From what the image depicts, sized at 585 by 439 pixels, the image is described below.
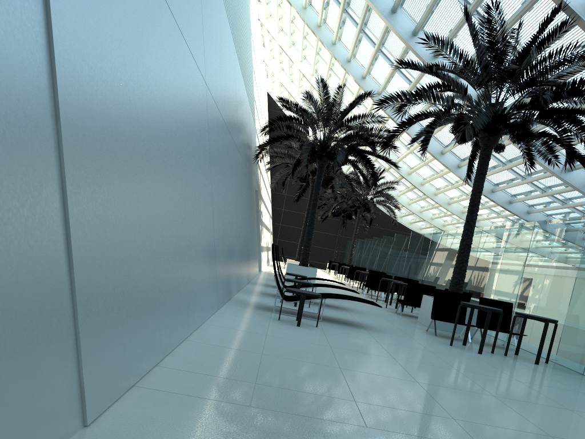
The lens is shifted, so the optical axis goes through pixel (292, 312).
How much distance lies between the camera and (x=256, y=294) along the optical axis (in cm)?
1098

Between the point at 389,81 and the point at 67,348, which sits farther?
the point at 389,81

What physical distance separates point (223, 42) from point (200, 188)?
4918 millimetres

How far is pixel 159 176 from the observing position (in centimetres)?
430

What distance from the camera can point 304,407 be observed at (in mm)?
3627

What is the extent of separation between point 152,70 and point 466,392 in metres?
4.23

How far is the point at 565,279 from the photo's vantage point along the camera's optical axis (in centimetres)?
905

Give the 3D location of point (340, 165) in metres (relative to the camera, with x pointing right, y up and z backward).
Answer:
(1.58, 4.85, -16.46)

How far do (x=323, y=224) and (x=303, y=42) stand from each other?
57.4 feet

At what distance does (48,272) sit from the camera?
2.27m

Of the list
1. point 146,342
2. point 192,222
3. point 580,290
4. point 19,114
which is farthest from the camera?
point 580,290

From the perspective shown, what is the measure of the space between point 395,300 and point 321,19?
1250cm

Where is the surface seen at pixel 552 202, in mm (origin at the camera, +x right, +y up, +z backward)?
(10916, 4595, -20893)

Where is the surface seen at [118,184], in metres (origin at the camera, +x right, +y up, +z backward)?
(-1.12, 0.83, -3.22)

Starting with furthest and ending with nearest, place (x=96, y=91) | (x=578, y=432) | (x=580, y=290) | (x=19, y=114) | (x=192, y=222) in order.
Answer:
(x=580, y=290), (x=192, y=222), (x=578, y=432), (x=96, y=91), (x=19, y=114)

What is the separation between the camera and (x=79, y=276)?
8.42ft

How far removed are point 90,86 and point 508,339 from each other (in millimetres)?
7736

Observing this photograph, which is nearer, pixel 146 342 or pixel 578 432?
pixel 146 342

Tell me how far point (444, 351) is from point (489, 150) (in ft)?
18.2

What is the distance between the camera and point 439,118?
9.99m

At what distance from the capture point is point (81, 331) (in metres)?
2.56

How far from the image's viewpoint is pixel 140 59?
3.82 metres

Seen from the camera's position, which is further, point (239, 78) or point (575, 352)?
point (239, 78)
